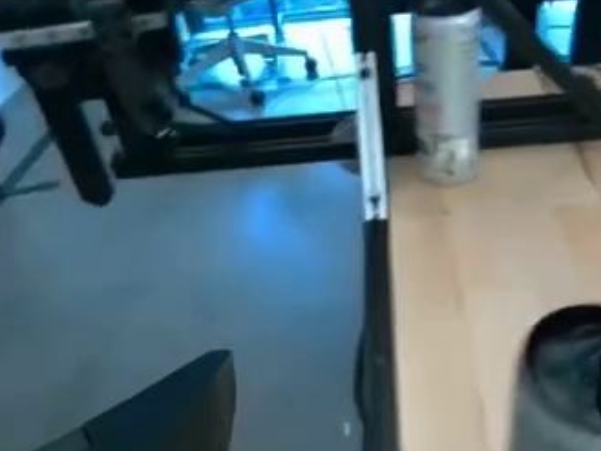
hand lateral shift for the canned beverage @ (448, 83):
0.048m right
